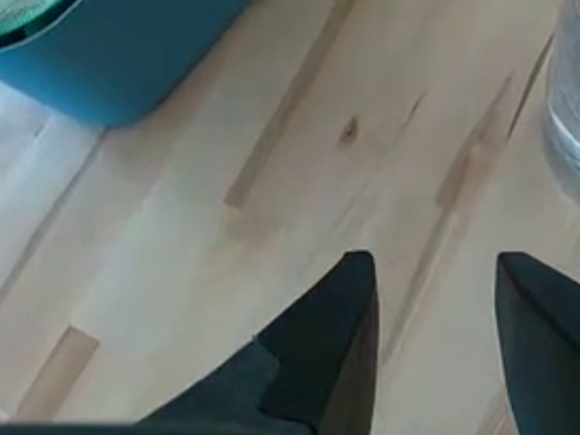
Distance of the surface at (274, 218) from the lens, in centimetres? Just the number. 39.1
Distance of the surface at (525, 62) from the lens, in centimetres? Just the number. 38.0
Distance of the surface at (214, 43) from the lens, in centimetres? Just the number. 43.5
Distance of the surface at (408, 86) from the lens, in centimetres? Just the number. 39.4
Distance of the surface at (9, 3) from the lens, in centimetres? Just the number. 32.1
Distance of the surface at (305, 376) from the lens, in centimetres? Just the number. 6.8
